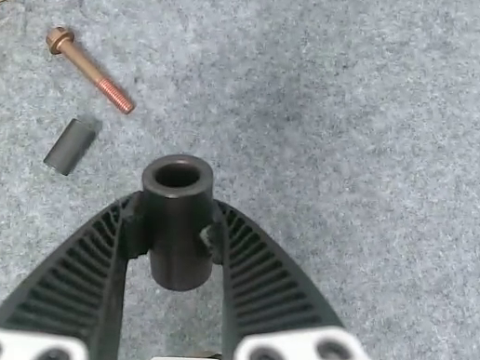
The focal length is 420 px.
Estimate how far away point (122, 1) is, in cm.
30.4
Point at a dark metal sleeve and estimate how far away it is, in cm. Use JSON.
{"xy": [177, 197], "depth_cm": 11.6}
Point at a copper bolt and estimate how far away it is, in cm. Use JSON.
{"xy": [59, 41], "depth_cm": 28.2}
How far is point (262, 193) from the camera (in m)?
0.28
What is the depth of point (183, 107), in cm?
28.8
